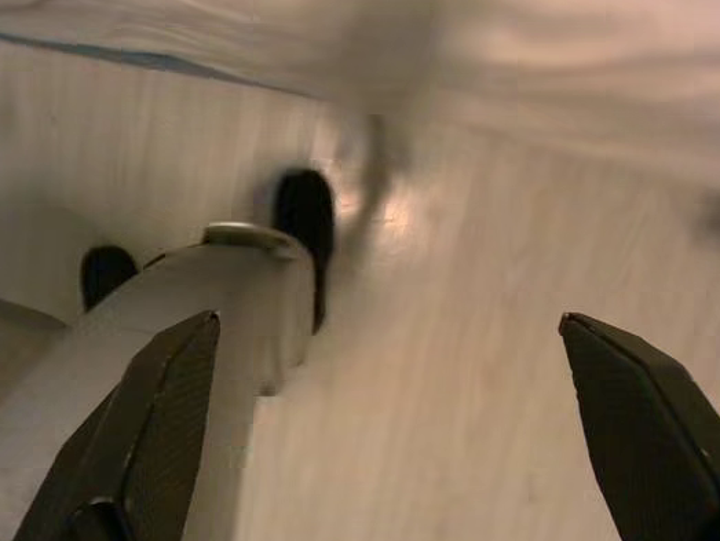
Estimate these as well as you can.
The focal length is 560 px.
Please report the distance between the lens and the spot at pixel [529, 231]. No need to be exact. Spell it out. sixty-four centimetres
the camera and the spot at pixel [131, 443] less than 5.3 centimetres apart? nope
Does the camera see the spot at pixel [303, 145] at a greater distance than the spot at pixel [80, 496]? yep
